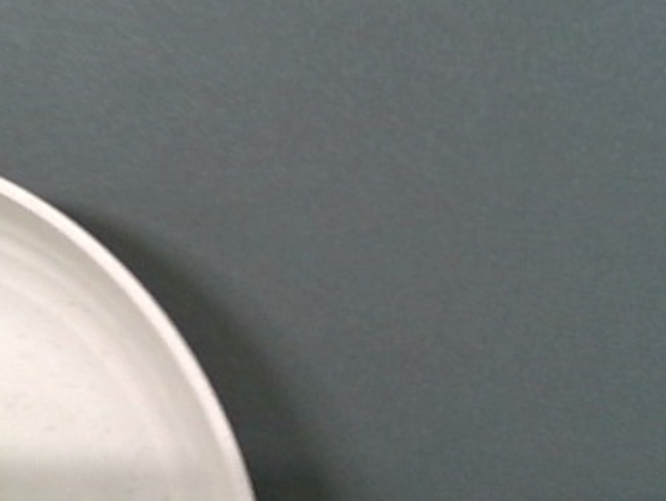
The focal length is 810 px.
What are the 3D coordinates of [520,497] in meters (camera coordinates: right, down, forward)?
(0.040, 0.054, 0.177)

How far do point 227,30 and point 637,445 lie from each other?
128 millimetres

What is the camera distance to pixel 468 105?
18.0cm

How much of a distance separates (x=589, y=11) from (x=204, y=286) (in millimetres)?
102

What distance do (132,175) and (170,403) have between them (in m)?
0.055

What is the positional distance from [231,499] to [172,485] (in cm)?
1.5

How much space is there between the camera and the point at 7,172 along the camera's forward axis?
194 mm

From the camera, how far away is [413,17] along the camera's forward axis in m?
0.182

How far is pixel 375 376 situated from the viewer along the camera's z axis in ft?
0.596

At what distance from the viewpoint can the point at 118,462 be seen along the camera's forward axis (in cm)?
17.8

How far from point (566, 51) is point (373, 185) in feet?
0.161

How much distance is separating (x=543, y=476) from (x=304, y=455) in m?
0.052

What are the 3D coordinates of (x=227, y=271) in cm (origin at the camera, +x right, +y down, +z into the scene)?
(-2.5, 0.5, 18.6)

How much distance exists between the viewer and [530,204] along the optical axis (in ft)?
0.584

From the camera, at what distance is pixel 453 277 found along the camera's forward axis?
0.590 feet

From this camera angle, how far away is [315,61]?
7.26 inches

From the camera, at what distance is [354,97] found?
18.3 cm

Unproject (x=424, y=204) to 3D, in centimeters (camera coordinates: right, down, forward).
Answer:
(2.0, -1.0, 18.1)
